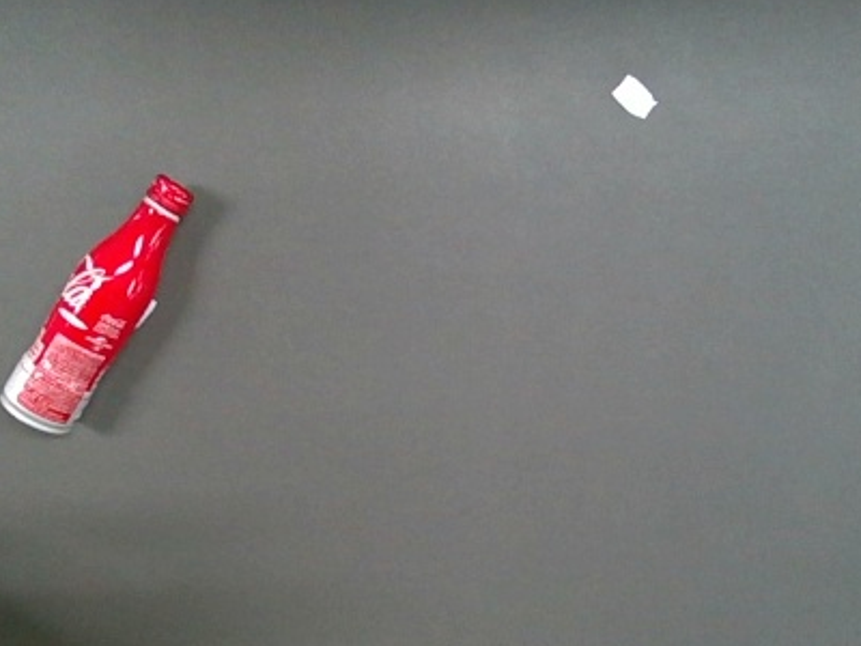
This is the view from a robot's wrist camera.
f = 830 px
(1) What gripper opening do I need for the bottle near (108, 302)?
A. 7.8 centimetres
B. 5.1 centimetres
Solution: B.
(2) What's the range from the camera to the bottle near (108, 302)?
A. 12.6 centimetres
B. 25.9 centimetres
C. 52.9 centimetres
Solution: C.
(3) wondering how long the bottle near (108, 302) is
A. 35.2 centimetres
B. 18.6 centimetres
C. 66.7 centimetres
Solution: B.
